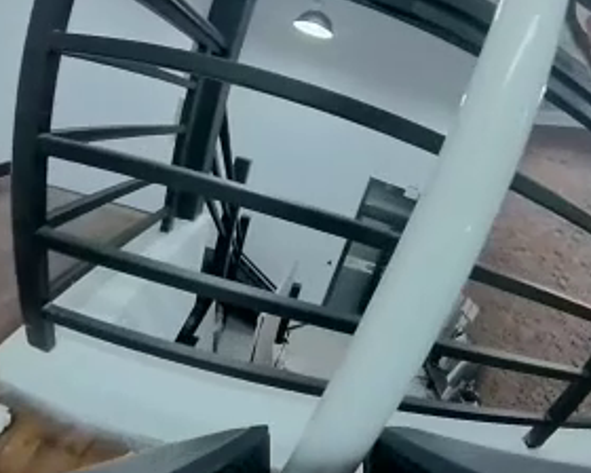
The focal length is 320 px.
Query: Roughly how far is the spot at 184,231 from the spot at 397,176 in the actual scene? A rough figure will do.
Result: Approx. 17 ft
Query: 10 ft — is the spot at 342,284 closer than that to the camera? Reply YES or NO.
Result: NO
Query: Is the spot at 330,47 more in the foreground than the spot at 117,355? Reply YES or NO.
Result: NO
Query: Please report the distance between the lens and the spot at 271,176. A rough figure will do.
Result: Approx. 19 ft
Query: distance from camera to the spot at 184,231? A rough figure will do.
Result: Approx. 5 ft
Query: Tell me how far into the scene the spot at 397,176 sits, measured from the camera. A rough figure will do.
Result: Approx. 19 ft
Query: How much distance separates the camera from the spot at 499,381? A rough figure will do.
Result: Approx. 14 ft
